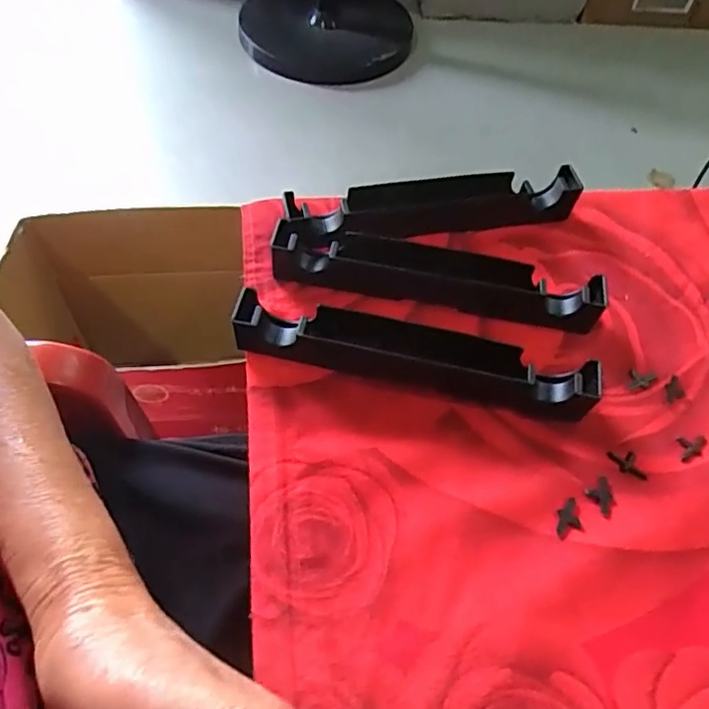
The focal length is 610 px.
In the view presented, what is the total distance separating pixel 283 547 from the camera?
0.287 m

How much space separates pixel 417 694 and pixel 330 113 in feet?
4.257

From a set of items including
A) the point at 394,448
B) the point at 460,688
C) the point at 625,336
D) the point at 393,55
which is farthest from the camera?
the point at 393,55

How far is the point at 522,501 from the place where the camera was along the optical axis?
31.0cm

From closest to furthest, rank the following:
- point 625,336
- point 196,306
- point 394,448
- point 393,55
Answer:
point 394,448
point 625,336
point 196,306
point 393,55

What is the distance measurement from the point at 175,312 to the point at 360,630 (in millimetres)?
626

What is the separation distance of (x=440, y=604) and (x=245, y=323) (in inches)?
6.64

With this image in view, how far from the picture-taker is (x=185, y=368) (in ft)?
1.906

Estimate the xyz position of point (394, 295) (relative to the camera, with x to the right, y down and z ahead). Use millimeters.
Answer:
(25, -36, 378)

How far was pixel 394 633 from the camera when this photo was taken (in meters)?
0.273

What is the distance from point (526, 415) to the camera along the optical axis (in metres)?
0.338

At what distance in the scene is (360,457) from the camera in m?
0.316

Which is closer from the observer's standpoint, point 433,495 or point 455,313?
point 433,495

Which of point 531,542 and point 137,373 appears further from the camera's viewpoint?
point 137,373

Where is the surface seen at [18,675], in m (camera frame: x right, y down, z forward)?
(-0.132, 0.127, 0.240)

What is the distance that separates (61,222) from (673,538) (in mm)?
663

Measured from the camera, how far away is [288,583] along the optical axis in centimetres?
27.9

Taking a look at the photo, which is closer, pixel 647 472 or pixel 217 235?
pixel 647 472

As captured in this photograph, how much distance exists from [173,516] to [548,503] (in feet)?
0.705

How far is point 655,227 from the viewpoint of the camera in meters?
0.431

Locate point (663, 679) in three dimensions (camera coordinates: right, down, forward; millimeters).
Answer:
(137, 144, 270)

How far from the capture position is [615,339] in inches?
14.61
